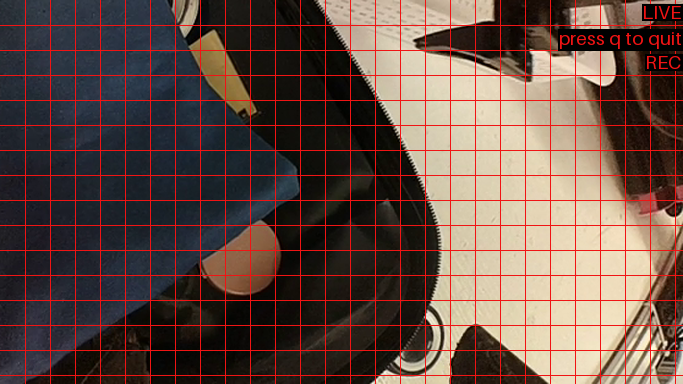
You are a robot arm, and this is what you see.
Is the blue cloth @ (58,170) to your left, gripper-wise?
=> yes
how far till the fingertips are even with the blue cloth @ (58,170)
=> ~0.097 metres
